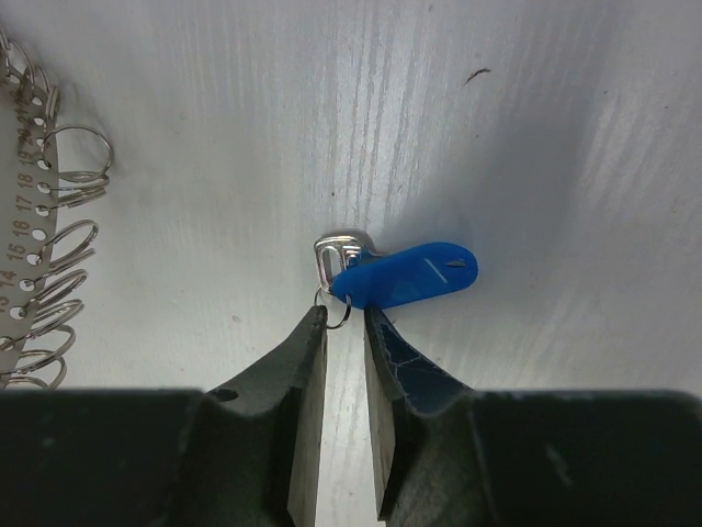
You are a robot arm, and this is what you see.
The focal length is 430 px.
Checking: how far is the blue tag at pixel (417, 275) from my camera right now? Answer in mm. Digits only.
132

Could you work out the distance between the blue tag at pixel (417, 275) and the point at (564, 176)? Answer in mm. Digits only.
48

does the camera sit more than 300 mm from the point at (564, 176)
no

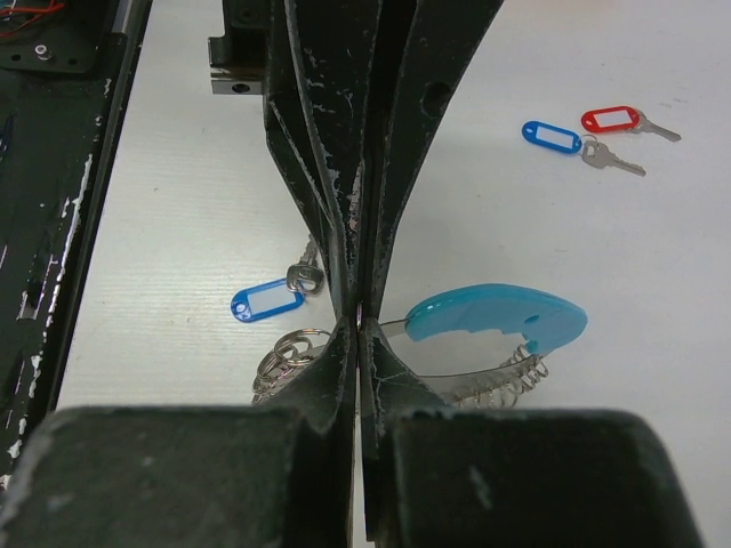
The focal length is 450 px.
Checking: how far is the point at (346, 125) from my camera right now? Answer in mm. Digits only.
111

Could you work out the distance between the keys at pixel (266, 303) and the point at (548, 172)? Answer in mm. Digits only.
236

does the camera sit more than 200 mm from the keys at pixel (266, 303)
yes

